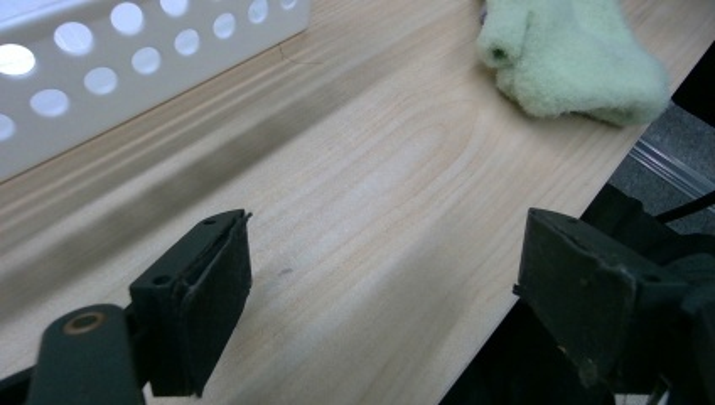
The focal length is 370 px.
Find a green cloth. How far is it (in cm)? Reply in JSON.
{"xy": [574, 66], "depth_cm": 14.8}
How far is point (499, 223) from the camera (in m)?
0.136
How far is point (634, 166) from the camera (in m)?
0.998
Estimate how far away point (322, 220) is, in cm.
12.6
